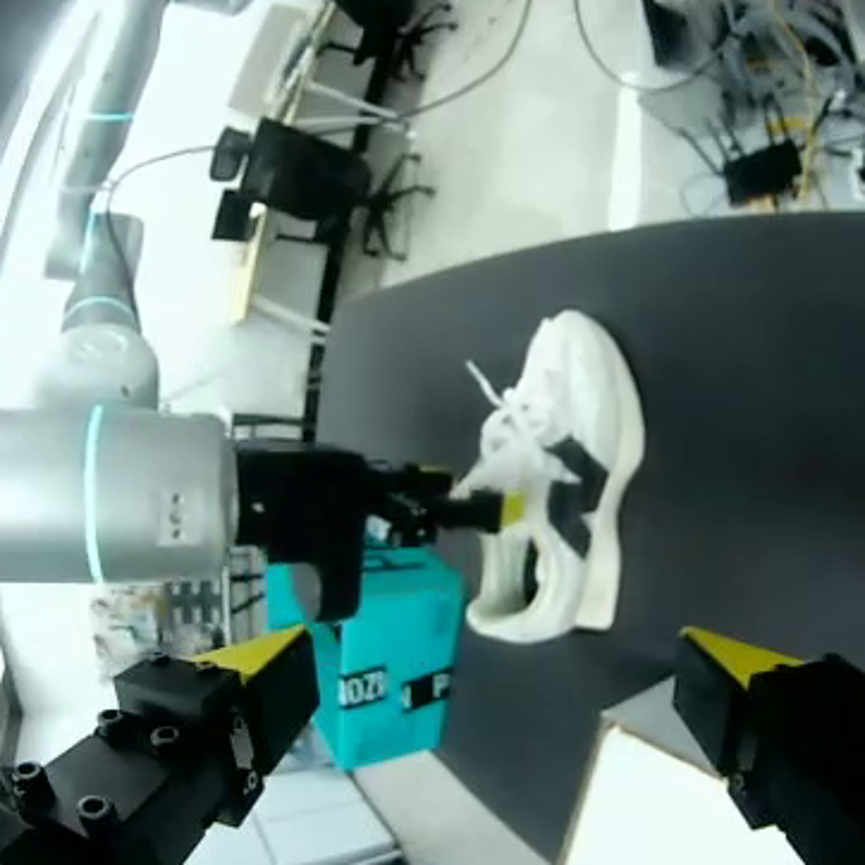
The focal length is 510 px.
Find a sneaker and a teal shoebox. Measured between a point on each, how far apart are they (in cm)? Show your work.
Sneaker: at (562, 438), depth ≈ 39.6 cm
Teal shoebox: at (388, 660), depth ≈ 55.8 cm
Offset across the image ≈ 32.1 cm
Depth offset = 55.8 - 39.6 = 16.2 cm
Straight-line distance = √(offset across the image² + depth offset²) = √(32.1² + 16.2²) = 36.0 cm
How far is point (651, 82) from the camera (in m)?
0.874
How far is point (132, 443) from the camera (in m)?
0.202
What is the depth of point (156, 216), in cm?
235.8
